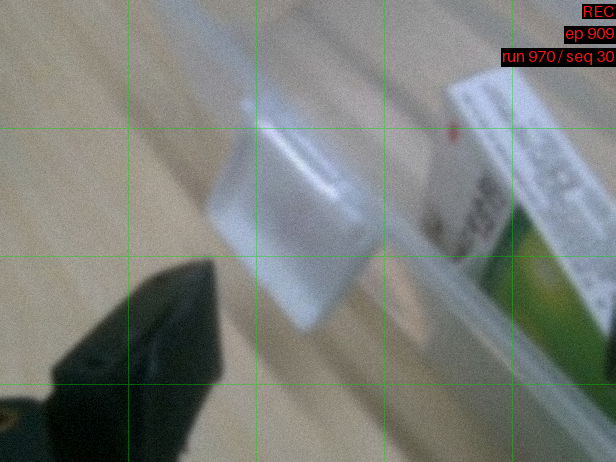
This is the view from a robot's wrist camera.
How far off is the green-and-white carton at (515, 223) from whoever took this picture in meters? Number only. 0.174
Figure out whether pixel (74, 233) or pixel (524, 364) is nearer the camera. pixel (524, 364)
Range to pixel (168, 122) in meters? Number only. 0.321
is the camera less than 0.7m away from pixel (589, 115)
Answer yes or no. Yes.
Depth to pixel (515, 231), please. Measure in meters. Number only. 0.176
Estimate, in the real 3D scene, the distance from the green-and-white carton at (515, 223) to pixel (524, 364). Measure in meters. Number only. 0.050
